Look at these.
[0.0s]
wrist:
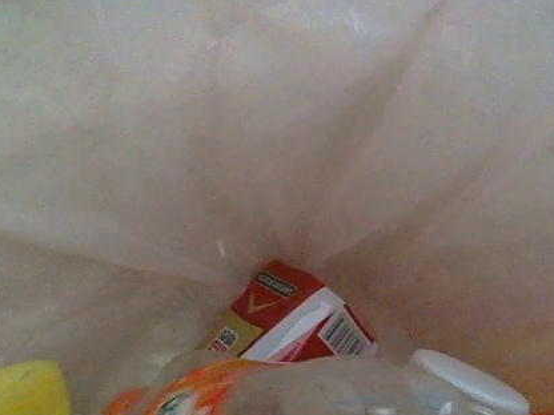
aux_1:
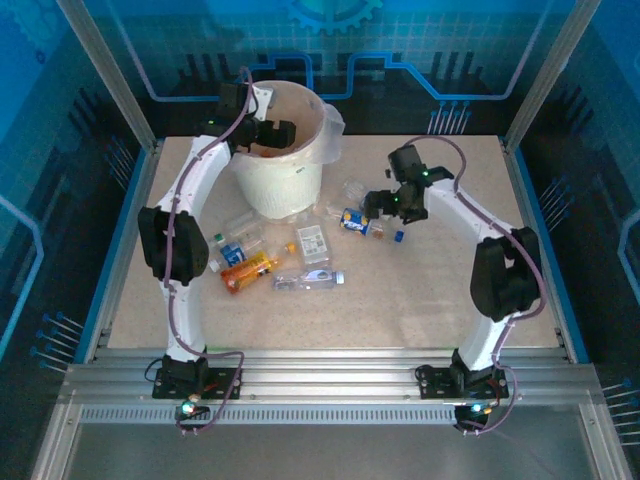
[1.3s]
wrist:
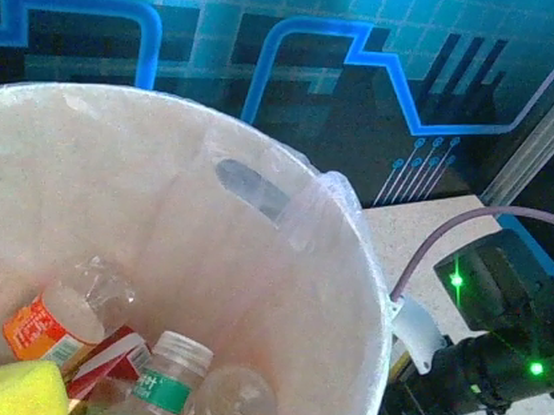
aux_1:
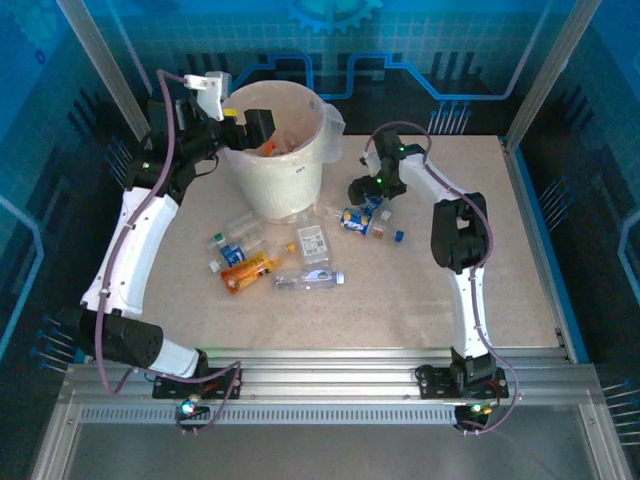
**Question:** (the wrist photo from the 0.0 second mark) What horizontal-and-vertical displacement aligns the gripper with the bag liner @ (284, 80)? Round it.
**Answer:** left 1 centimeter, then up 4 centimeters

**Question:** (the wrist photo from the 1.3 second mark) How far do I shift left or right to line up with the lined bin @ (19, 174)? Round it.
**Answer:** left 19 centimeters

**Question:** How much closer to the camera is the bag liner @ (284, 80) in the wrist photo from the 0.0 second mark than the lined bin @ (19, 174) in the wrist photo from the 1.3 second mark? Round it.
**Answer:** 17 centimeters

